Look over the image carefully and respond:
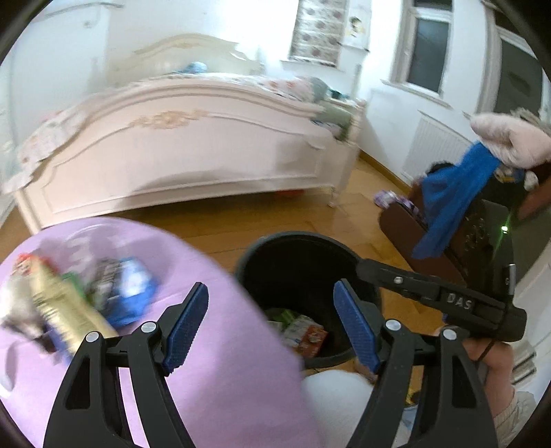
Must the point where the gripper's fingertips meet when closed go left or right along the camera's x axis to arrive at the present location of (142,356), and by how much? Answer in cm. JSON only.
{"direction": "left", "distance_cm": 4.4}

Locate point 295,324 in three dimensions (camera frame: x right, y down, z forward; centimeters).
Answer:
(6.7, 25.4, 53.3)

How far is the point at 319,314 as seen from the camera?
1.805 feet

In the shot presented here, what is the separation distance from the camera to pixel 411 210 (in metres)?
0.98

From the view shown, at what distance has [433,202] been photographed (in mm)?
739

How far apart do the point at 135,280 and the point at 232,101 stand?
0.79m

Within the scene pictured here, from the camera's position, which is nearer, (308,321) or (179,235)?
(308,321)

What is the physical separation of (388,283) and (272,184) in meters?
1.00

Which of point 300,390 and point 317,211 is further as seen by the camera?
point 317,211

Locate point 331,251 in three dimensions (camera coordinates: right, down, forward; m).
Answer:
(0.132, 0.045, 0.447)

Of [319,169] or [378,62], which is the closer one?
[319,169]

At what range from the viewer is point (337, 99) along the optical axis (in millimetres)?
1807

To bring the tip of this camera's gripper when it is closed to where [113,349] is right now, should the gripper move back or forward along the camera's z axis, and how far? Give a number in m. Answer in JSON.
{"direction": "back", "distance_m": 0.073}

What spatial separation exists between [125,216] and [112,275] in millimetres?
1106

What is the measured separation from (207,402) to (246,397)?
0.104ft

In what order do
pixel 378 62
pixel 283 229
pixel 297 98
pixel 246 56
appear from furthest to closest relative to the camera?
pixel 246 56
pixel 378 62
pixel 283 229
pixel 297 98

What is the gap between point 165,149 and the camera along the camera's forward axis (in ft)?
2.51

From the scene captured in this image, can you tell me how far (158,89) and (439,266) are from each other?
1449 millimetres

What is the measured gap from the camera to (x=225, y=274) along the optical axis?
0.721 ft

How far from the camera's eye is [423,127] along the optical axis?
4.106 feet

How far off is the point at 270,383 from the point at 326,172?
116.6cm

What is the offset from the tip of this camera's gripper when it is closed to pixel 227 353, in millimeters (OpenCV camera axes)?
(-36, 70, 26)

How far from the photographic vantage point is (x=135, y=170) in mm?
769

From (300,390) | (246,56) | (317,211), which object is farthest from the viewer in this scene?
(246,56)

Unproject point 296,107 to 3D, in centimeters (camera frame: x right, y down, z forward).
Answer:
(11.2, -53.6, 81.7)

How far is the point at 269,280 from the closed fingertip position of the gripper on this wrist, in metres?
0.38

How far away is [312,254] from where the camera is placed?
0.47m
